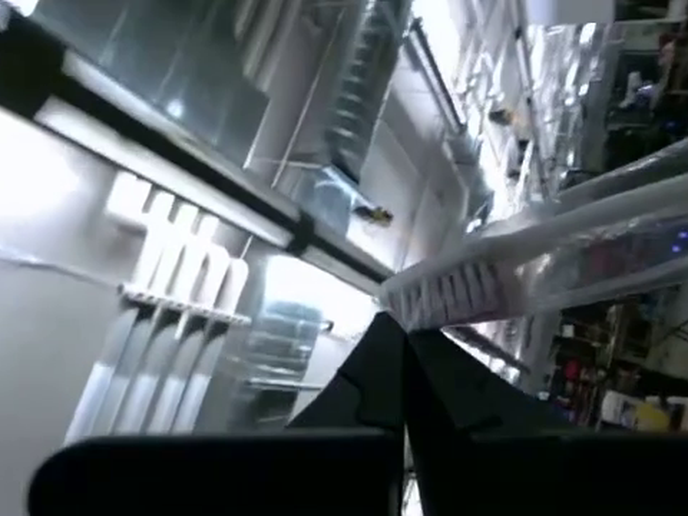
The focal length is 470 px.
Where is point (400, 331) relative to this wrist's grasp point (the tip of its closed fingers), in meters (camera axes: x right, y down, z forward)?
(-0.003, -0.003, -0.016)

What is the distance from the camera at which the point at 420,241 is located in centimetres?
507.8

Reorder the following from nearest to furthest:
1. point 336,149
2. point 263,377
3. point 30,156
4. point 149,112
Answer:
point 149,112 → point 30,156 → point 263,377 → point 336,149

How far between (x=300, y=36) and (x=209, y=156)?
1715 mm

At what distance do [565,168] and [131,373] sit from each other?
4.865m

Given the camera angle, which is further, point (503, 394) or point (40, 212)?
point (40, 212)

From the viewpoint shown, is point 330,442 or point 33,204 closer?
point 330,442

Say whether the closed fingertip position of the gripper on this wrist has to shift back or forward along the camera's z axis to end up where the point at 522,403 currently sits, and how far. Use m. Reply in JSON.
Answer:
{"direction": "back", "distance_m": 0.045}

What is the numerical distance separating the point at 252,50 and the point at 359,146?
3.021 ft

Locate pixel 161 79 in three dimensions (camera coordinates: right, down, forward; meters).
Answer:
(-0.628, -0.616, 1.614)

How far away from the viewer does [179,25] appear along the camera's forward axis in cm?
165.7

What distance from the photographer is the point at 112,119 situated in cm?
126.9

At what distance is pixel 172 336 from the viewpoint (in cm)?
207.2

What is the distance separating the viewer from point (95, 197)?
1.796 meters

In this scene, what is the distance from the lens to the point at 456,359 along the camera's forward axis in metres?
0.079

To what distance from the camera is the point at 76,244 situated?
5.745 feet

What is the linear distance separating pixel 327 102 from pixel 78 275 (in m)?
1.878

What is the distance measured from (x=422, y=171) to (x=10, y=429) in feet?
13.583

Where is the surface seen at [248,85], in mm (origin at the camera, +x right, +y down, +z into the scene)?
(-407, -742, 2002)

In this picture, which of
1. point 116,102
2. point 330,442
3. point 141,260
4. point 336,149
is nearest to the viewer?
point 330,442

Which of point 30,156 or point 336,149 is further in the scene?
point 336,149

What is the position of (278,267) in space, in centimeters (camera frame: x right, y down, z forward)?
(-37.1, 5.3, 269.5)

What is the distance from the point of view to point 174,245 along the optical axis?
6.584ft

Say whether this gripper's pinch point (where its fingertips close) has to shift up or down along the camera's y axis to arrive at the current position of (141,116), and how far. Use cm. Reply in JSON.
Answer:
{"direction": "up", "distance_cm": 42.2}

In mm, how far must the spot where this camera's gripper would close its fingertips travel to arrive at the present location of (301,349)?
2871

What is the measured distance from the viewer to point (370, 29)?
305.7cm

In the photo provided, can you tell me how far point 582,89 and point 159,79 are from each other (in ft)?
15.433
